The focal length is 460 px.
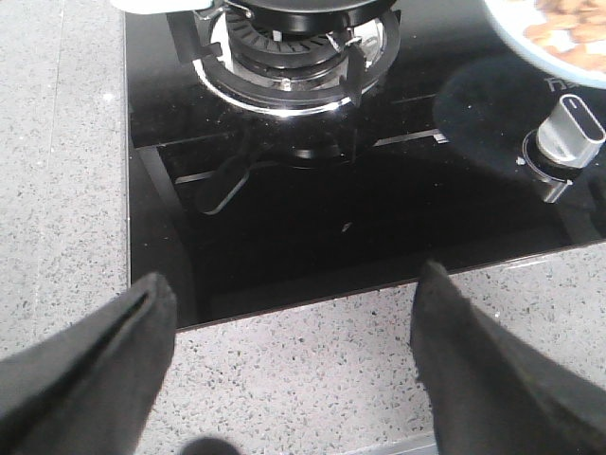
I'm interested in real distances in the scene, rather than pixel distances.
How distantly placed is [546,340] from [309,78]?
0.250 meters

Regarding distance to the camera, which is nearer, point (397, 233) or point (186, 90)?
point (397, 233)

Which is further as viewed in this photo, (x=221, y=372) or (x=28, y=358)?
(x=221, y=372)

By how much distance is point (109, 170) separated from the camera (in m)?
0.355

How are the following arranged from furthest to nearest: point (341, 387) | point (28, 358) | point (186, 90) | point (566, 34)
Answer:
1. point (186, 90)
2. point (566, 34)
3. point (341, 387)
4. point (28, 358)

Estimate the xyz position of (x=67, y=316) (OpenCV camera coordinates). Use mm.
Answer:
(-148, 69, 293)

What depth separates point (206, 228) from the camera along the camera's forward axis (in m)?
0.321

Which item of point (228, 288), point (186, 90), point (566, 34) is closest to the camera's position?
point (228, 288)

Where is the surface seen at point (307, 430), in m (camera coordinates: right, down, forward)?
(0.002, 0.121, 0.253)

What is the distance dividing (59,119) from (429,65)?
0.313 meters

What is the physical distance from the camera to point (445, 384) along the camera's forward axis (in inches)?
3.79

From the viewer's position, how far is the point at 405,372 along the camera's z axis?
0.267 m

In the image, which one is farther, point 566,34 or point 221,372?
point 566,34

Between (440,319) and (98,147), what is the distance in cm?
33.6

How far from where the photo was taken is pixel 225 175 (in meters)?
0.344

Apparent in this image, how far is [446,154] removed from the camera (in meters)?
0.349

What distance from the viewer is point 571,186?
0.330 meters

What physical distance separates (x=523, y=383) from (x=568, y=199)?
0.969 ft

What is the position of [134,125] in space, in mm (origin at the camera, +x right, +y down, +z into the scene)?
(-136, -65, 375)

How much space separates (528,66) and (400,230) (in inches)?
7.88

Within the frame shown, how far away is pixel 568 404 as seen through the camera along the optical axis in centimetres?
6.5

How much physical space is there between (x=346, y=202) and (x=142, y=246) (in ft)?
0.469

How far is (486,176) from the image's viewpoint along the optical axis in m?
0.337
